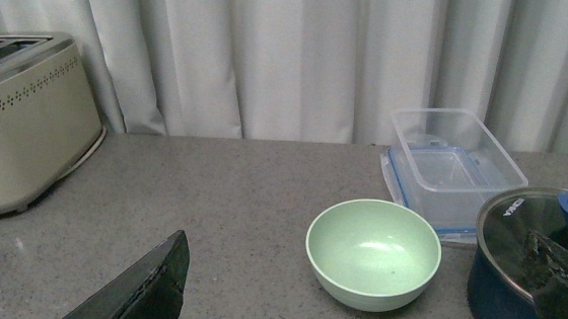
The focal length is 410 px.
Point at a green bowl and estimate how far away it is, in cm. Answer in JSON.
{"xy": [373, 252], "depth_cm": 44.9}
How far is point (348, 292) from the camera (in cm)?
35.9
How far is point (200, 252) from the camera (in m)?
0.466
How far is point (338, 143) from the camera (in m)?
0.674
